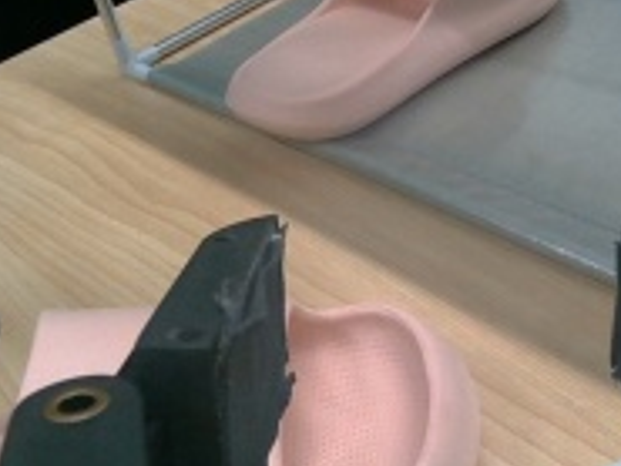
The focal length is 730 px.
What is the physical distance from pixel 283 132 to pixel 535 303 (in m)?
0.165

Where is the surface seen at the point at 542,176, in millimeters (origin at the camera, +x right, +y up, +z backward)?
(113, 28, -345)

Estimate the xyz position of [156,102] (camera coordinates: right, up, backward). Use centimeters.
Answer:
(-9.6, 8.4, -47.7)

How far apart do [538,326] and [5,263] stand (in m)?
0.265

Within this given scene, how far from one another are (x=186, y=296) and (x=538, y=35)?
41.6cm

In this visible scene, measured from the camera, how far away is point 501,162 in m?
0.360

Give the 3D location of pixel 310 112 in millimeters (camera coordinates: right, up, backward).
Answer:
(1, 62, -378)

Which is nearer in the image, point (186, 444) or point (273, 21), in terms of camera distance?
point (186, 444)

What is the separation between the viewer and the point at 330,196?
370 mm

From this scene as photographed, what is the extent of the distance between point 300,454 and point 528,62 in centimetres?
27.6

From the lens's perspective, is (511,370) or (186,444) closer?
(186,444)

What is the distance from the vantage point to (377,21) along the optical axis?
43.4cm

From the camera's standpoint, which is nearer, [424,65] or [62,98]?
[424,65]

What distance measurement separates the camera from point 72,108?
494mm

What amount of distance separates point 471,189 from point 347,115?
0.258ft

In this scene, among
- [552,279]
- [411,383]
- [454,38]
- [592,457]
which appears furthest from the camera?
[454,38]

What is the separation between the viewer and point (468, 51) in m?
0.422

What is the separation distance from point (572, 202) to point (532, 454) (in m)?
0.131

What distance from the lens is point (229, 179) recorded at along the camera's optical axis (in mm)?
399

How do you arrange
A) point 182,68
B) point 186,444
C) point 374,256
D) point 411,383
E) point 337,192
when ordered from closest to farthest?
point 186,444 → point 411,383 → point 374,256 → point 337,192 → point 182,68

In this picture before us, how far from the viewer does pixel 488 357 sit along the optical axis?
0.909ft

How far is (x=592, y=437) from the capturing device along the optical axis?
24.3cm

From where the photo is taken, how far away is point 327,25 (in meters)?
0.440
